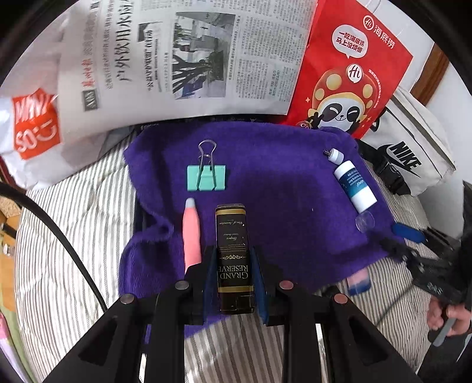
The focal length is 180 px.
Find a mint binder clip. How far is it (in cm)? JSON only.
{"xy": [206, 176], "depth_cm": 19.3}
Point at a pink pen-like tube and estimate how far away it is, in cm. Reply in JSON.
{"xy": [192, 230], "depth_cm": 16.4}
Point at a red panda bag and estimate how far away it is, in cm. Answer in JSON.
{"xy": [348, 73], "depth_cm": 17.5}
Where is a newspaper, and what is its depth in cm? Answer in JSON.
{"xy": [206, 59], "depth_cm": 14.2}
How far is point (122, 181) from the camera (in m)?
0.20
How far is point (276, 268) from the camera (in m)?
0.09
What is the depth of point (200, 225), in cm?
17.2
